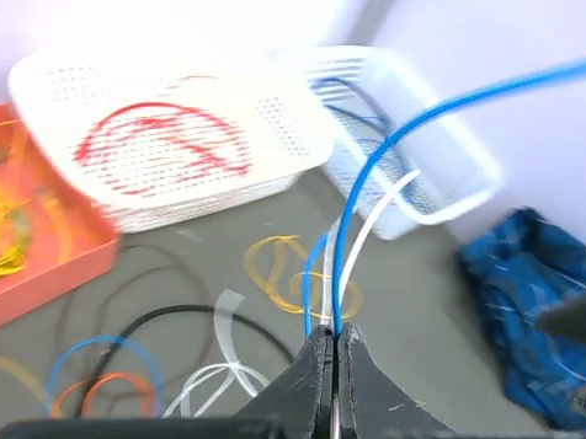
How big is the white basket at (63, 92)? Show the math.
Actual size ≈ 36.3 cm
Edges: (37, 142), (331, 137)
Apparent size = √((331 - 37)² + (142 - 137)²) = 294 px
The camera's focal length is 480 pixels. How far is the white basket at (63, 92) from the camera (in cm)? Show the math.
Distance from the camera = focal length × actual size / apparent size = 480 × 36.3 / 294 = 59.3 cm
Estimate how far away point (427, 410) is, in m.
0.613
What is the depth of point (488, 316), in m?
0.714
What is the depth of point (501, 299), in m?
0.672
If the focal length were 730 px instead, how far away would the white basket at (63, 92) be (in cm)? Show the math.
Distance from the camera = focal length × actual size / apparent size = 730 × 36.3 / 294 = 90.1 cm
